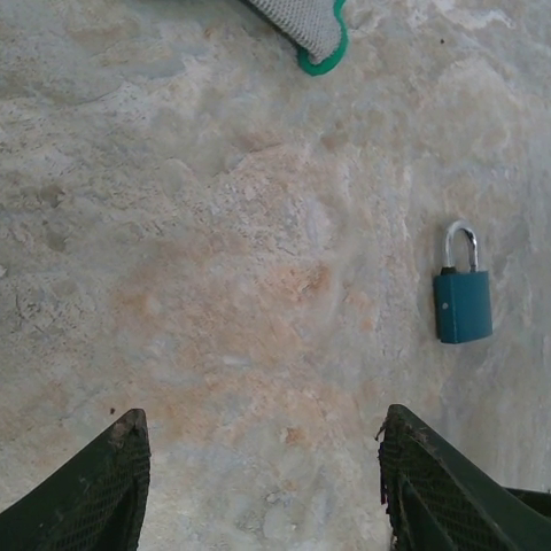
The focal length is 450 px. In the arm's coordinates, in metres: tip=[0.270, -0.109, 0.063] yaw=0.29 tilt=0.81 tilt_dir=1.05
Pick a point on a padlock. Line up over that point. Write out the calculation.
Padlock: pixel (460, 292)
Going straight down, the gripper lands at: (153, 388)
Gap right in the picture ≈ 0.154 m
Gap up in the picture ≈ 0.030 m
Picture right, in the arm's axes = (cos(yaw), sin(yaw)) = (cos(0.29), sin(0.29)) = (0.958, 0.286)
Picture up, in the arm's axes = (-sin(yaw), cos(yaw)) = (-0.286, 0.958)
Move = gap right · picture right + gap up · picture up = 0.154 · (0.958, 0.286) + 0.030 · (-0.286, 0.958) = (0.139, 0.073) m
New position = tip + move = (0.270, -0.109) + (0.139, 0.073) = (0.409, -0.036) m
Length of the move = √(0.139² + 0.073²) = 0.157 m
Lined up before moving (within 0.02 m)? 0.157 ≥ 0.02, so no
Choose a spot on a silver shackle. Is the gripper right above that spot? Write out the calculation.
Silver shackle: pixel (458, 226)
Going straight down, the gripper lands at: (153, 388)
Gap right in the picture ≈ 0.168 m
Gap up in the picture ≈ 0.065 m
Picture right, in the arm's axes = (cos(yaw), sin(yaw)) = (cos(0.29), sin(0.29)) = (0.958, 0.286)
Picture up, in the arm's axes = (-sin(yaw), cos(yaw)) = (-0.286, 0.958)
Move = gap right · picture right + gap up · picture up = 0.168 · (0.958, 0.286) + 0.065 · (-0.286, 0.958) = (0.142, 0.110) m
New position = tip + move = (0.270, -0.109) + (0.142, 0.110) = (0.412, 0.001) m
Length of the move = √(0.142² + 0.110²) = 0.180 m
Lined up (within 0.02 m)? 0.180 ≥ 0.02, so no
